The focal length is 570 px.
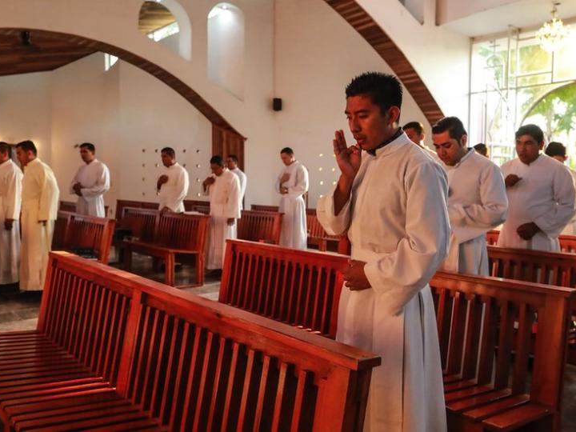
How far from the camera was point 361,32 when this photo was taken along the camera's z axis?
8288mm

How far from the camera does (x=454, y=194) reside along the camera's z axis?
3.38 m

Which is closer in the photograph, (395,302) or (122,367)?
(395,302)

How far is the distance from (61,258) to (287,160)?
567cm

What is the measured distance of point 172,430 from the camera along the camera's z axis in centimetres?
189

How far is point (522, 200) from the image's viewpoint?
12.9ft

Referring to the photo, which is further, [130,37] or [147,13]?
[147,13]

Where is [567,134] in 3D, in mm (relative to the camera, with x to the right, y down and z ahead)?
(4233, -1242, 8512)

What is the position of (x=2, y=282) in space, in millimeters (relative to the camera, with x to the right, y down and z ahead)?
(-3327, 769, 6782)

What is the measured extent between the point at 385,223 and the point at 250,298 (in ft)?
5.62

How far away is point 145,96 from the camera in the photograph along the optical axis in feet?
41.7

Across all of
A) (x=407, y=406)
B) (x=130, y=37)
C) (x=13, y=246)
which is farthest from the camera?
(x=130, y=37)

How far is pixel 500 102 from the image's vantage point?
9150 mm

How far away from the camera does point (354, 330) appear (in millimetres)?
2001

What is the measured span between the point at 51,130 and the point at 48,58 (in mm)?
2342

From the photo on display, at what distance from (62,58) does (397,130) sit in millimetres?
13082

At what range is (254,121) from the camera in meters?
11.6

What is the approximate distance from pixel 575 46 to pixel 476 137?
6.54ft

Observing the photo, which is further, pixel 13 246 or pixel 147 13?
pixel 147 13

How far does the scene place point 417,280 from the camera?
5.75ft

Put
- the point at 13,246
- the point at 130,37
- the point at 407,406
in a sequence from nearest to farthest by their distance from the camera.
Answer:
the point at 407,406, the point at 13,246, the point at 130,37

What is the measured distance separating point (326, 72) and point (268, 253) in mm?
8283

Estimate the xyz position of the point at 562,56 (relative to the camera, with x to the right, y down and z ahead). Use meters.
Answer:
(4.17, -2.42, 8.54)
